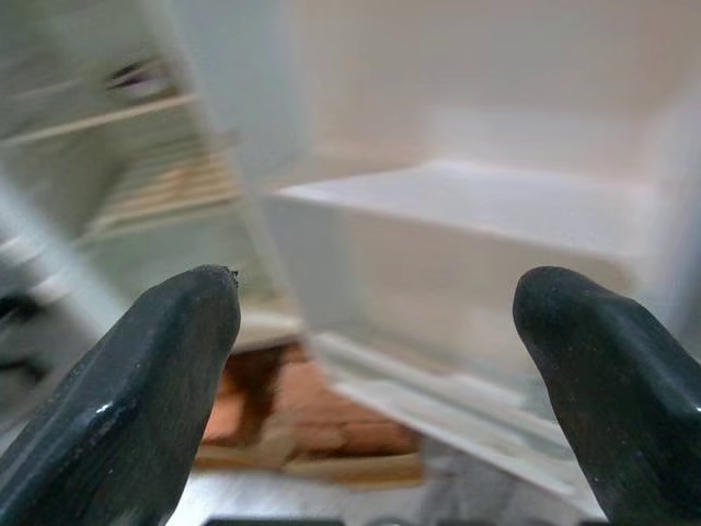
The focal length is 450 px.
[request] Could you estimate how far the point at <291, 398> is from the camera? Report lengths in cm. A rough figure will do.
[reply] About 79 cm from the camera.
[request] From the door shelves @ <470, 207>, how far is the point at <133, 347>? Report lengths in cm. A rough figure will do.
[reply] 30 cm or so.
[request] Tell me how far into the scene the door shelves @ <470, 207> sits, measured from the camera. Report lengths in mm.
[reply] Looks like 339 mm.
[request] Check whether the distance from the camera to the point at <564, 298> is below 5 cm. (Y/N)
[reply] N.
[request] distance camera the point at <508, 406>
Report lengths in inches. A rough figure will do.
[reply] I'd estimate 20 in.
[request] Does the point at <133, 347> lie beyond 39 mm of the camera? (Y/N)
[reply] Y.
